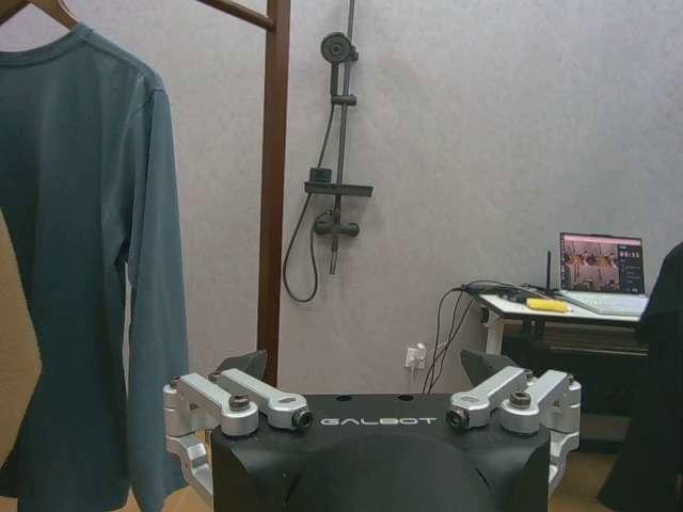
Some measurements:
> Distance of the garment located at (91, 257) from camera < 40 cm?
No.
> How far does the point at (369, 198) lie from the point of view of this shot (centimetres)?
~183.0 cm.
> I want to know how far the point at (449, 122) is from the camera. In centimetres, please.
~178.6 cm.
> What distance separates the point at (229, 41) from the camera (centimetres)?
~176.4 cm.
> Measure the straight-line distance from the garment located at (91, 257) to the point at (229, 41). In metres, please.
~1.501 m.
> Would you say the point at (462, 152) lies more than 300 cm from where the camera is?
No.
